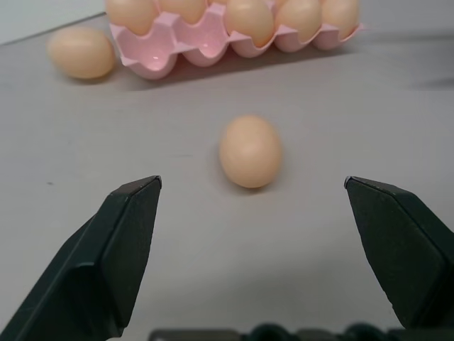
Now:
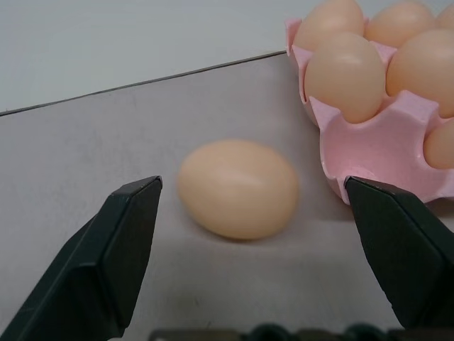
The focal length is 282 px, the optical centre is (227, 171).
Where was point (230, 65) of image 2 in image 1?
[75, 24]
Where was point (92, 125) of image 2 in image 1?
out of view
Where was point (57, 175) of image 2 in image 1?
out of view
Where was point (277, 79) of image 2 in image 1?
[108, 27]
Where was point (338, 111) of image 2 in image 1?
[126, 29]
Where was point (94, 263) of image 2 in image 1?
on the gripper
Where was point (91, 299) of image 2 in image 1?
on the gripper
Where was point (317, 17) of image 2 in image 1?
out of view
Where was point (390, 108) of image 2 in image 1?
[156, 22]
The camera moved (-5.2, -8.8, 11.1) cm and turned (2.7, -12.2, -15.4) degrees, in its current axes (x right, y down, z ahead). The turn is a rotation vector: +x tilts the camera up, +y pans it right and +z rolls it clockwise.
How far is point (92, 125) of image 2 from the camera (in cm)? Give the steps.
Match in image 1: out of view, so can't triangulate
Depth by eye ≈ 15.8 cm
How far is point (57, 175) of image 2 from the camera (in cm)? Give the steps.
Match in image 1: out of view, so can't triangulate
Depth by eye ≈ 13.6 cm
